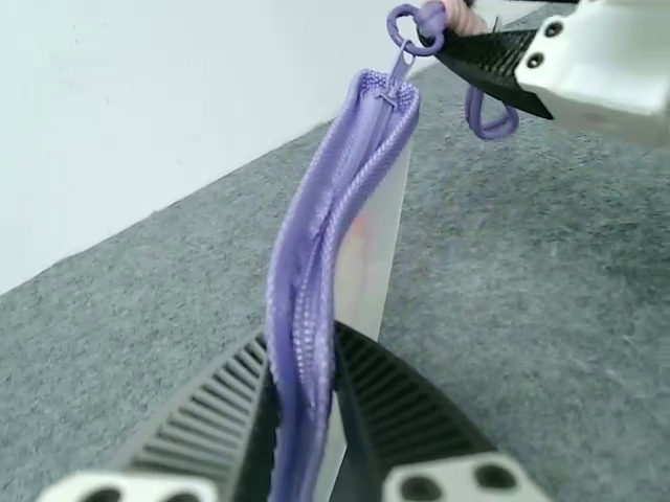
> checking depth order, the surface at <116, 318> or the surface at <613, 415> nearer the camera?
The surface at <613, 415>.
> Is the surface at <661, 445> or is the surface at <659, 244> the farther one from the camera?
The surface at <659, 244>.
> What is the depth value of the surface at <309, 142>?
0.549 metres.
> What's the z-distance of the surface at <178, 423> from the camera?
0.089 metres.
> Determine whether the surface at <554, 307> is positioned at a distance of less than 0.19 metres from the camera. (yes/no)
No.
> From the surface at <661, 445>, how far is the surface at <659, 244>?
0.153 metres.
